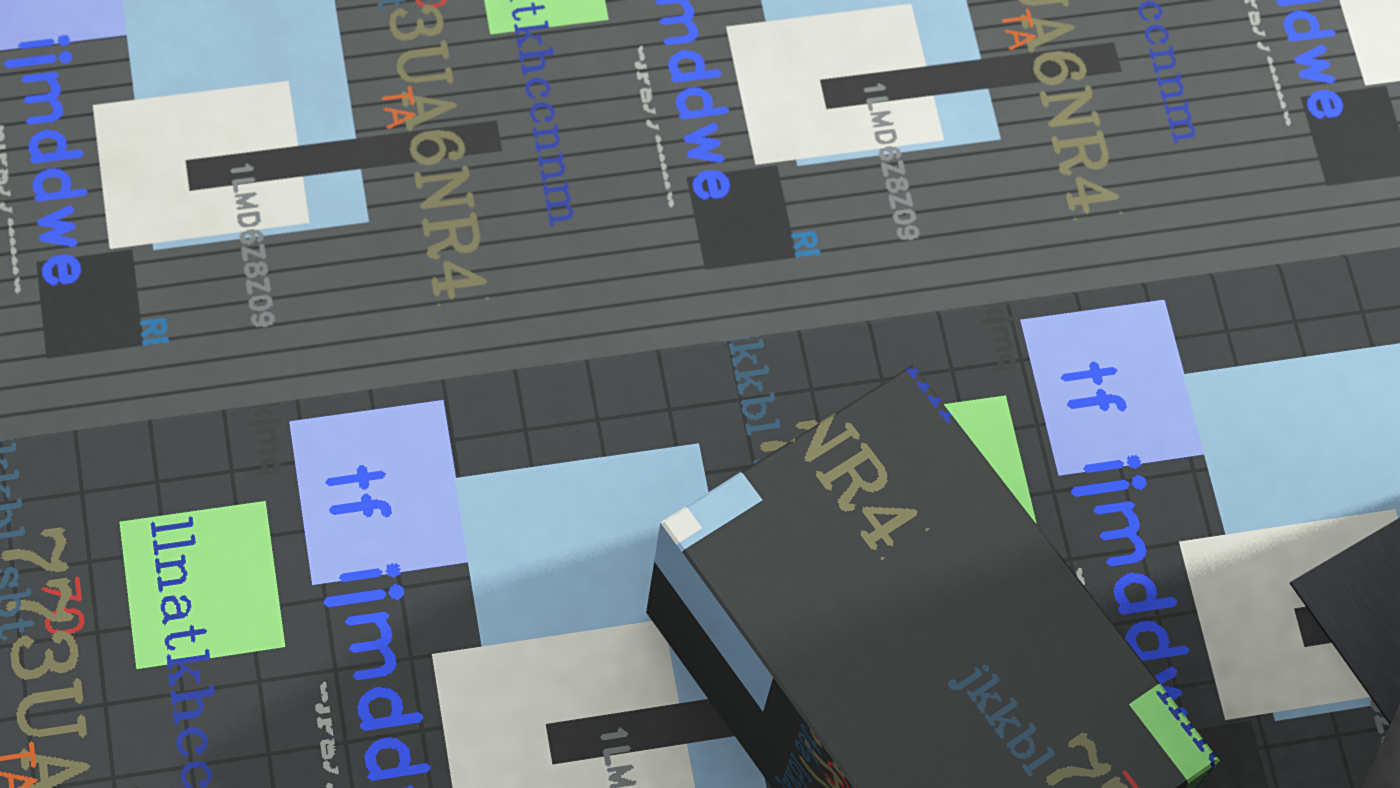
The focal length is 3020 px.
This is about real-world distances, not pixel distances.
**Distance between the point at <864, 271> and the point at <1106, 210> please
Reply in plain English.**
A straight line from the point at <864, 271> to the point at <1106, 210> would be 0.14 metres long.

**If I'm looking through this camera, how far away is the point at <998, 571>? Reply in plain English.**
The camera depth at the point at <998, 571> is 0.74 metres.

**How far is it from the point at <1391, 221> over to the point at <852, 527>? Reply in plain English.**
The distance from the point at <1391, 221> to the point at <852, 527> is 0.95 metres.

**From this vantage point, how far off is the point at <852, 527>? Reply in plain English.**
Looking through the camera, the point at <852, 527> is about 0.74 metres away.

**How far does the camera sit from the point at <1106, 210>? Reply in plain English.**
From the viewpoint of this photo, the point at <1106, 210> is 1.61 metres away.

